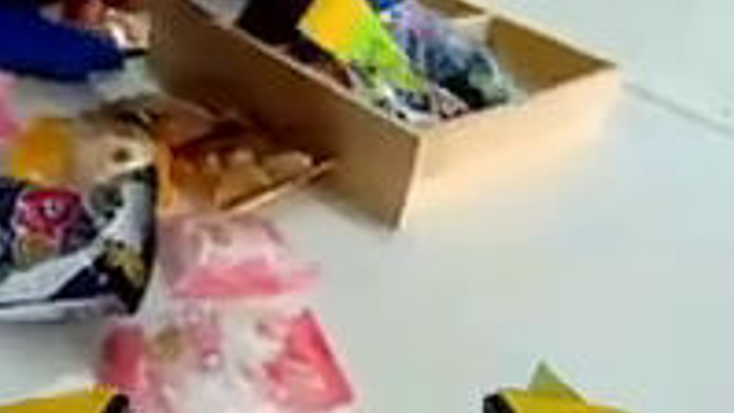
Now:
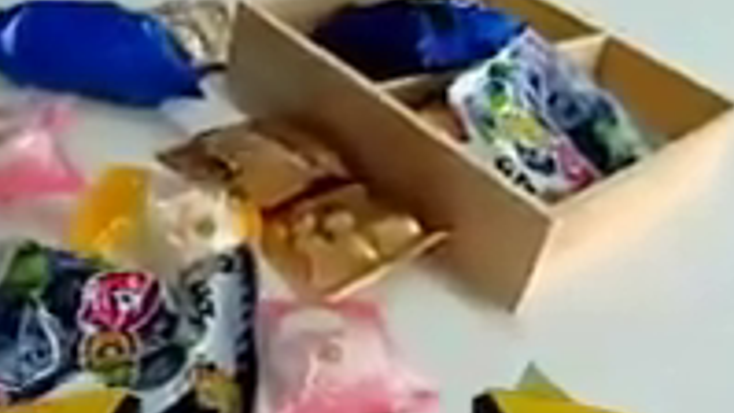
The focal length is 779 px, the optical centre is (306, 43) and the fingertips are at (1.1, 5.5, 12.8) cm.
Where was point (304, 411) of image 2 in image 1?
[199, 281]
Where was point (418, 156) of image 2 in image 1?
[308, 101]
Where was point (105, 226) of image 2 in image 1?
[36, 160]
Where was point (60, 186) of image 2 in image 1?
out of view
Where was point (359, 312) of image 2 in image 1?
[255, 223]
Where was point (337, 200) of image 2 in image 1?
[238, 142]
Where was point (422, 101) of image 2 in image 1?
[311, 56]
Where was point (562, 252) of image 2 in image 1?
[435, 175]
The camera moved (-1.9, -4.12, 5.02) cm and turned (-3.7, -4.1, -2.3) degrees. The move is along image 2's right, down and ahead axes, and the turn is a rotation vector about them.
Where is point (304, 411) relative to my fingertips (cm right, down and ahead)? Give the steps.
Match in image 1: (199, 281)
Lens distortion: too large to triangulate
Depth by eye: about 19.4 cm
Right of the camera: about -0.1 cm
Down from the camera: about 10.0 cm
Offset = (right, down, depth) - fingertips = (-0.1, 10.0, 19.4) - (1.1, 5.5, 12.8) = (-1.2, 4.5, 6.6) cm
Between the fingers? no
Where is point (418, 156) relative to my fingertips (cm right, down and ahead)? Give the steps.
Match in image 1: (308, 101)
Lens distortion: small
With the camera's turn undone = (308, 101) rotated by (3.7, 4.1, 2.3) degrees = (362, 52)
Parallax in y = 52 - 156 = -104 px
Pixels from centre = 52 - 43 = 9 px
Depth = (focal length * move down - pixels from centre * move ahead) / parallax = (779 * (-4.12) - 9 * 5.02) / (-104) = (-3209.48 - 45.18) / (-104) = -3254.66 / (-104) = 31.3 cm
Right of the camera = (x - centre x) * depth / focal length = (418 - 306) * 31.3 / 779 = 4.5 cm
Down from the camera = (y - centre y) * depth / focal length = (156 - 43) * 31.3 / 779 = 4.5 cm
Offset = (right, down, depth) - fingertips = (4.5, 4.5, 31.3) - (1.1, 5.5, 12.8) = (3.4, -1.0, 18.5) cm
Between the fingers? no
